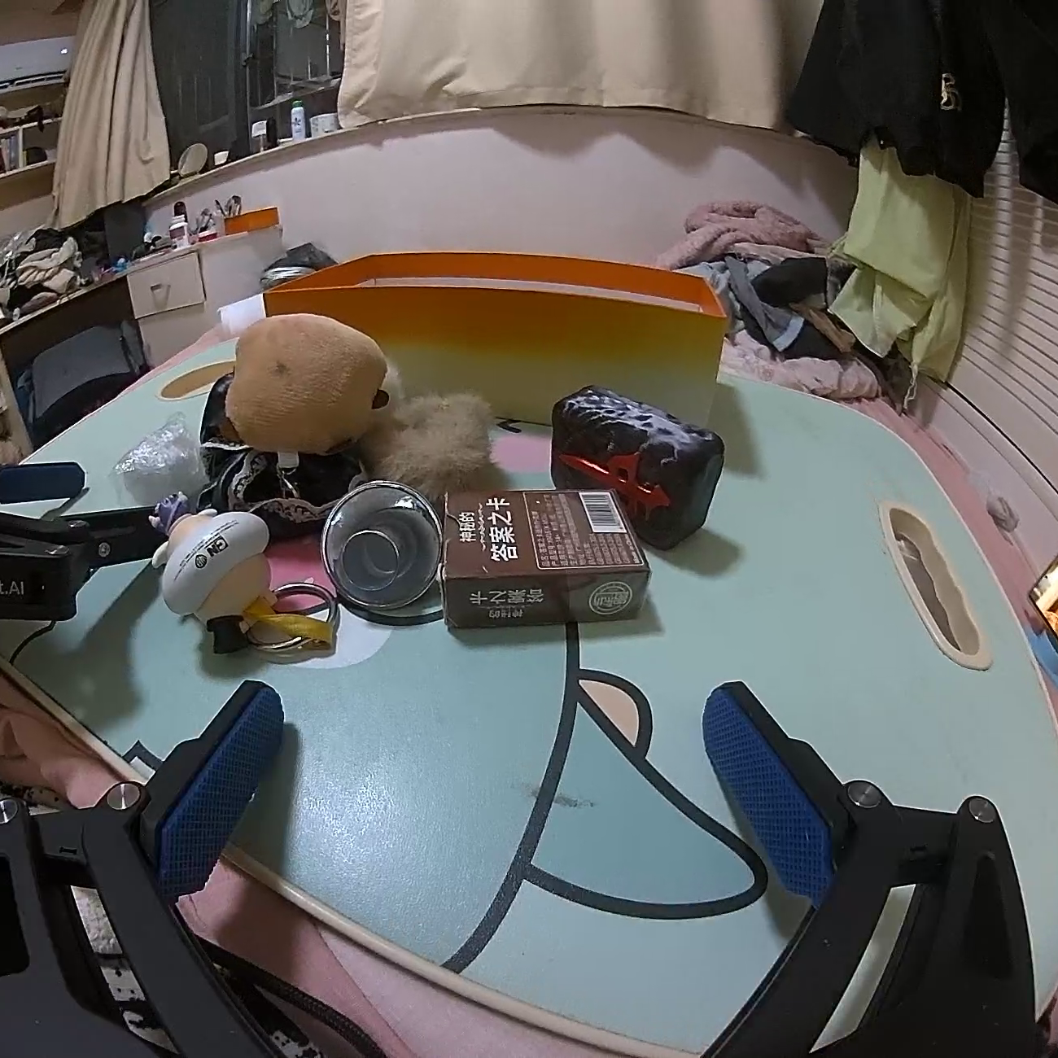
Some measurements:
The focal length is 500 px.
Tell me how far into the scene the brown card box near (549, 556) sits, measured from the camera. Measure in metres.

About 0.131 m

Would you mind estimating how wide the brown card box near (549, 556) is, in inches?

About 2.1 in

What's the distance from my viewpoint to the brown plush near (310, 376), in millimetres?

About 143 mm

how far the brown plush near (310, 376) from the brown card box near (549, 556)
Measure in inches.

About 3.6 in

